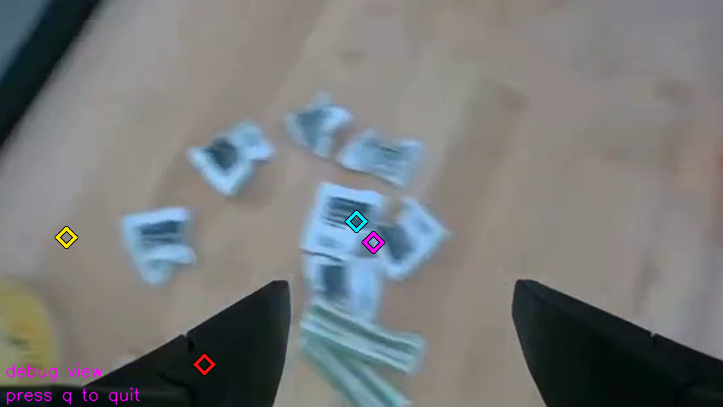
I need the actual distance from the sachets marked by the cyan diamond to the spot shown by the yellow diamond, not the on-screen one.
I'd say 208 millimeters.
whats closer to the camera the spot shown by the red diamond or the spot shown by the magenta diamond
The spot shown by the red diamond is the nearer one.
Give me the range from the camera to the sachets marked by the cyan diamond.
323 millimeters, roughly.
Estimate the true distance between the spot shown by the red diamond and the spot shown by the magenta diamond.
About 259 millimeters.
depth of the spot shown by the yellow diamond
Somewhere near 302 millimeters.
